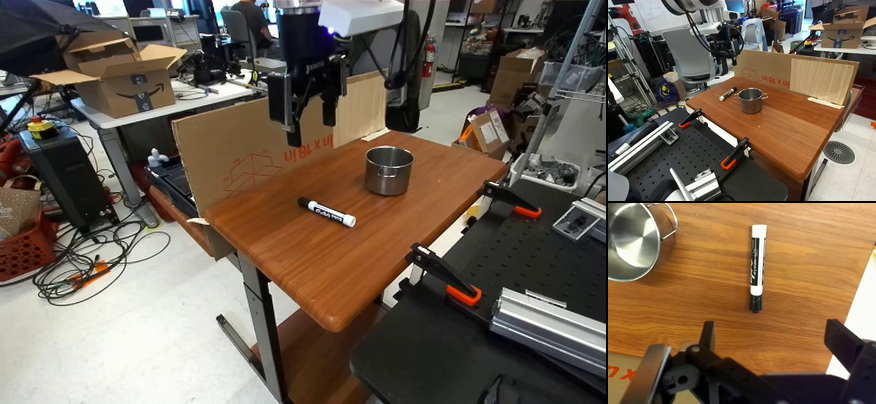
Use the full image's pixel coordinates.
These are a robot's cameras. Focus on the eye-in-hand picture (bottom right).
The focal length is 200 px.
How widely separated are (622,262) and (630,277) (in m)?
0.047

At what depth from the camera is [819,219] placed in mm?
276

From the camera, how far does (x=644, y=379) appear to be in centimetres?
8.9

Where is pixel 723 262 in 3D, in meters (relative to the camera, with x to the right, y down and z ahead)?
(-0.026, -0.059, 0.295)

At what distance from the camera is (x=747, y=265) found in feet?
0.972

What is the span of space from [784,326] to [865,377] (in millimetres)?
239

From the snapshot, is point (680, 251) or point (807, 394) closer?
point (807, 394)

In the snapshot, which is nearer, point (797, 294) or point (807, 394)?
point (807, 394)

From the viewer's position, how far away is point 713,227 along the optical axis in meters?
0.280

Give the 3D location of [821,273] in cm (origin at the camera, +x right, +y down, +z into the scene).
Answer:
(11.4, -4.4, 29.9)

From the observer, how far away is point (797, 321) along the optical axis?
0.324 m

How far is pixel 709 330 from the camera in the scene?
0.138 m

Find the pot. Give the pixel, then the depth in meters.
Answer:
(630, 239), 0.278 meters

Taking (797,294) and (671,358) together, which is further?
(797,294)

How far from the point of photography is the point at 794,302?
313 millimetres

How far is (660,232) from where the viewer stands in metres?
0.218

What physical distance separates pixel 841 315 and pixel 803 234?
0.450 feet

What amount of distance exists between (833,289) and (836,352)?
18.0 cm
